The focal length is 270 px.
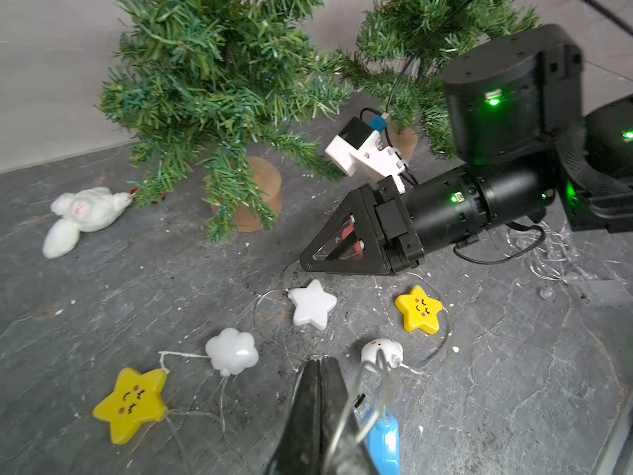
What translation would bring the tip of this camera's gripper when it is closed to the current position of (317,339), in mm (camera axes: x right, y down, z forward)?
(0, 66, 224)

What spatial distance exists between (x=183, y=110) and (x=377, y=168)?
0.168m

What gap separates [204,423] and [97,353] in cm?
13.7

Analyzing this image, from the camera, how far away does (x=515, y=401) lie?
303 millimetres

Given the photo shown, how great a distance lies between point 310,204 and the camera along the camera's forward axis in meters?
0.444

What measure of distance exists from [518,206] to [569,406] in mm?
275

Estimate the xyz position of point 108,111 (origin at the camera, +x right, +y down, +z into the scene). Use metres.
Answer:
(-0.161, -0.092, 0.206)

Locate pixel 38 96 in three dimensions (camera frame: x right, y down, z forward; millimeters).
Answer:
(-424, -201, 406)

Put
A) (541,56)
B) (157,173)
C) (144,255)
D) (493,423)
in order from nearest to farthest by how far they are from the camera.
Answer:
1. (541,56)
2. (157,173)
3. (493,423)
4. (144,255)

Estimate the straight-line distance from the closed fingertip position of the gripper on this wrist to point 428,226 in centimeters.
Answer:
14.6

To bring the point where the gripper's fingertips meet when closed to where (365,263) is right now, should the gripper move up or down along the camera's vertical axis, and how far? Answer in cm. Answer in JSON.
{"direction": "up", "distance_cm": 2.9}

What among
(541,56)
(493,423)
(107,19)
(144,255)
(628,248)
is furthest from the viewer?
(628,248)

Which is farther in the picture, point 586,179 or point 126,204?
point 126,204

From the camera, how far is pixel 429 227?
203 mm

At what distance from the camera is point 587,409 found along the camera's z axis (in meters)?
0.305

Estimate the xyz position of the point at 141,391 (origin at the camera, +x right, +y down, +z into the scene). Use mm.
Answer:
(-167, 137, 262)

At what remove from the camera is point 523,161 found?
0.586ft

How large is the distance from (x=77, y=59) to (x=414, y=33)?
0.496 m

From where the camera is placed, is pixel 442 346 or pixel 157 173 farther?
pixel 442 346

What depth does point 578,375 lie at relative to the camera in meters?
0.326

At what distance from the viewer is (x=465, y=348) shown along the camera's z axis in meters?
0.331

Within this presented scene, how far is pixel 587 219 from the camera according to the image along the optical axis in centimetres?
16.0

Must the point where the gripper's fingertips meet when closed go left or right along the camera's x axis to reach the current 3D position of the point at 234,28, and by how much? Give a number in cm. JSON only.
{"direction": "left", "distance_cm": 5.6}

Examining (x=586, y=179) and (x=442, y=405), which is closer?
(x=586, y=179)

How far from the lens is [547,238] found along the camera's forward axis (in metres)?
0.455

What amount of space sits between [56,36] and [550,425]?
0.781 m

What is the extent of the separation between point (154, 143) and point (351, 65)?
1.086 ft
